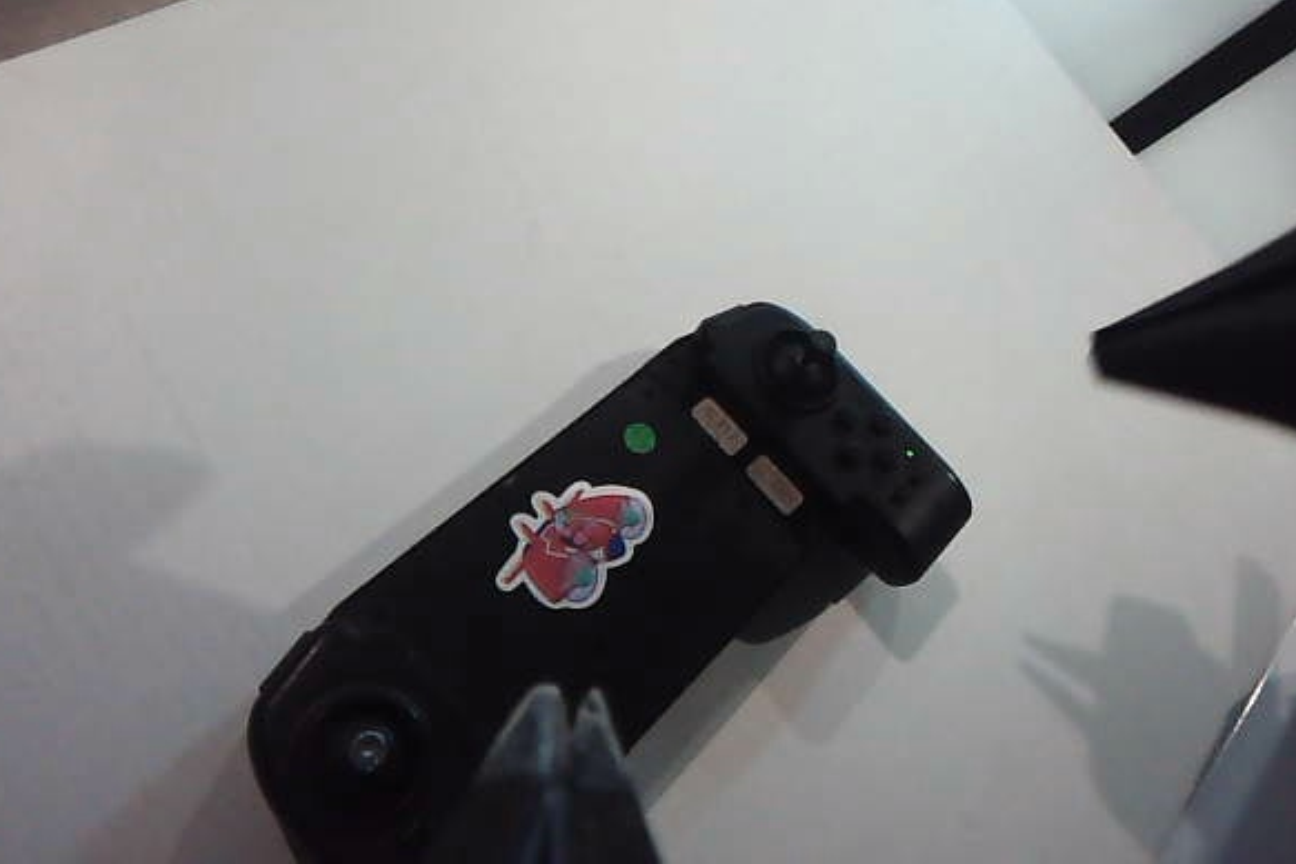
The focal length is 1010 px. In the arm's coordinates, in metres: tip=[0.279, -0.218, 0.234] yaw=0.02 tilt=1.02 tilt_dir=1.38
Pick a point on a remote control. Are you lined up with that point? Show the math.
Remote control: at (610, 576)
Spot straight below the gripper: (374, 807)
Gap right in the image ≈ 0.057 m
Gap up in the image ≈ 0.062 m
Image right, in the arm's axes = (cos(yaw), sin(yaw)) = (cos(0.02), sin(0.02)) = (1.000, 0.020)
Image up, in the arm's axes = (-sin(yaw), cos(yaw)) = (-0.020, 1.000)
Move = gap right × image right + gap up × image up = 0.057 × (1.000, 0.020) + 0.062 × (-0.020, 1.000) = (0.056, 0.063) m
Target = tip + move = (0.279, -0.218) + (0.056, 0.063) = (0.335, -0.155) m
Distance to move = √(0.056² + 0.063²) = 0.084 m
Lined up (within 0.02 m)? 0.084 ≥ 0.02, so no
